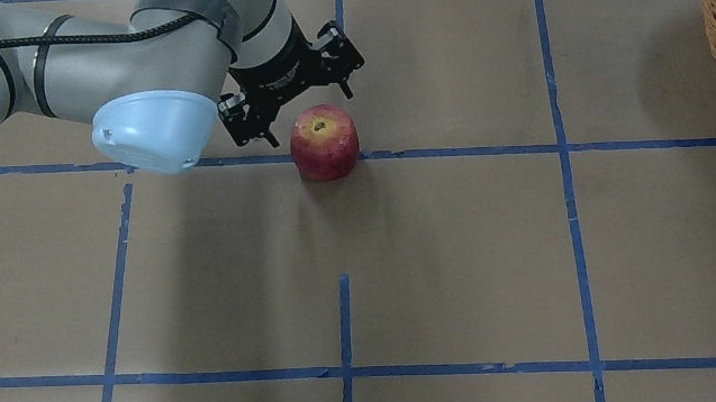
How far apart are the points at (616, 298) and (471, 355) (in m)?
0.161
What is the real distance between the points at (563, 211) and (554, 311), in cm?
11.0
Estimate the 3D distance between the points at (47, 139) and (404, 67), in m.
0.425
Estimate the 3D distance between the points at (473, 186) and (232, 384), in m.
0.332
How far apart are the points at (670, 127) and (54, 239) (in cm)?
69.3
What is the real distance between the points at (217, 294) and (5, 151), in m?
0.311
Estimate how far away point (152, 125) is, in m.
0.511
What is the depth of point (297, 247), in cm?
84.0
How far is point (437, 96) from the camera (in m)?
0.909
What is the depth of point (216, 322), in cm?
81.4
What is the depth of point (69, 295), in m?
0.835
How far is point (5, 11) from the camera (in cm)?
55.4
